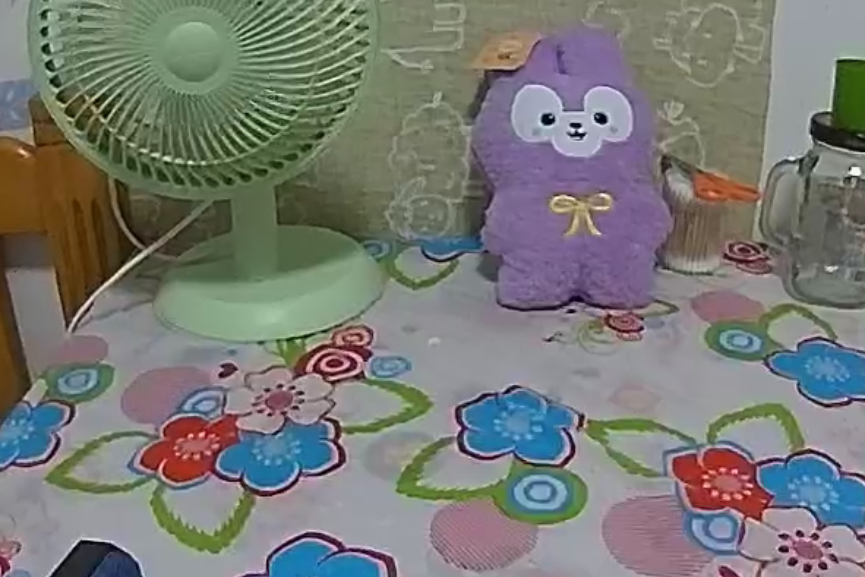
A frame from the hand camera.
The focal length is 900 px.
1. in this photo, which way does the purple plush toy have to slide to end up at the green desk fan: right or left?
left
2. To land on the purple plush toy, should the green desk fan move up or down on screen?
down
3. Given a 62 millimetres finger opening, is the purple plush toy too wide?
yes
